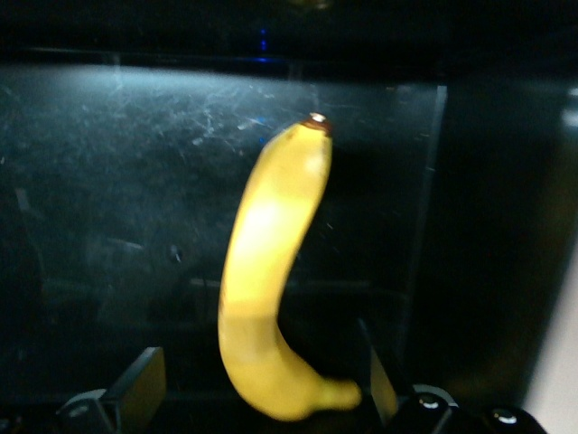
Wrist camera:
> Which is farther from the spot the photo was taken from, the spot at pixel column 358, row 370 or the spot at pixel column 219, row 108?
spot at pixel column 358, row 370
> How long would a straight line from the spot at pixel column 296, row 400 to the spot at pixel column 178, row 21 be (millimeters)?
212
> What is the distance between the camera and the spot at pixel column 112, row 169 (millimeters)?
194
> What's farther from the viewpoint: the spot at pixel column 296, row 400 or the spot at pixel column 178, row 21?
spot at pixel column 296, row 400
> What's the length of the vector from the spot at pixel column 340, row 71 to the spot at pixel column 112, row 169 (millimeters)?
135
